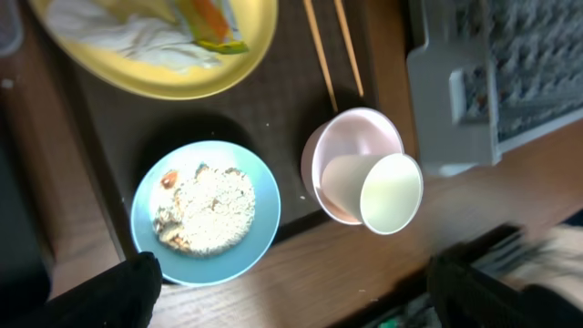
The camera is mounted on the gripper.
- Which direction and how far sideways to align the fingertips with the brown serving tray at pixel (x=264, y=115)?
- Roughly 29mm left.
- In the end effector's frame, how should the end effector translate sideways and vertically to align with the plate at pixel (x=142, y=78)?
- Move the gripper 125mm left and 29mm up.
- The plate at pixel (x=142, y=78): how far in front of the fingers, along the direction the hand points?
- 179mm ahead.
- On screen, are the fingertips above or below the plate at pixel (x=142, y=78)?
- In the camera image, the fingertips are below the plate at pixel (x=142, y=78).
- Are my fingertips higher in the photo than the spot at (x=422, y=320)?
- Yes.
